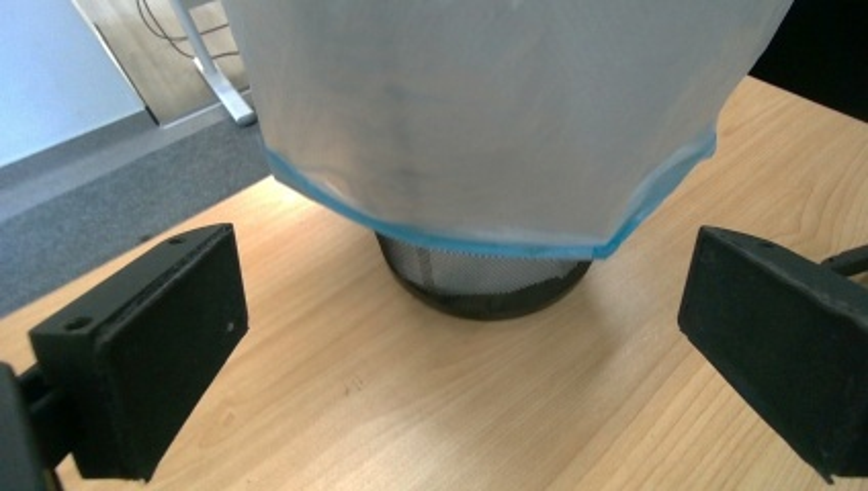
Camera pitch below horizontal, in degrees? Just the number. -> 53
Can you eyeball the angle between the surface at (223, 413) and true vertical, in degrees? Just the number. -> 90
